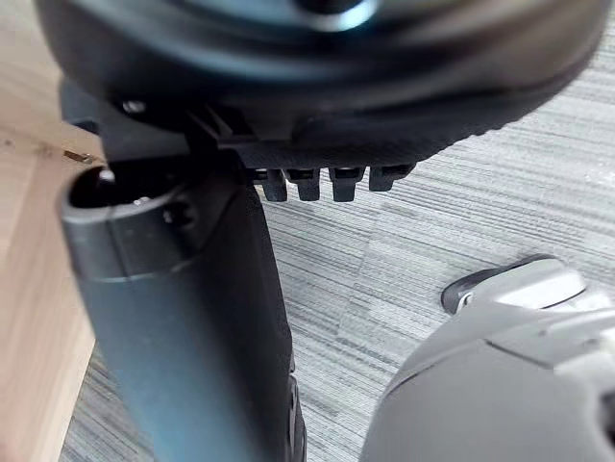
The z-distance from the camera to the spot at column 503, row 150 is 52 centimetres.
In the real scene, the spot at column 503, row 150 and the spot at column 373, row 295 are separated by 35 centimetres, point to point.
The vector from the spot at column 258, row 261 to the spot at column 239, row 100 has a length of 3 centimetres.
From the look of it, the spot at column 246, row 357 is 6 centimetres from the camera.
From the viewpoint of this photo, the spot at column 539, row 350 is 11 centimetres away.
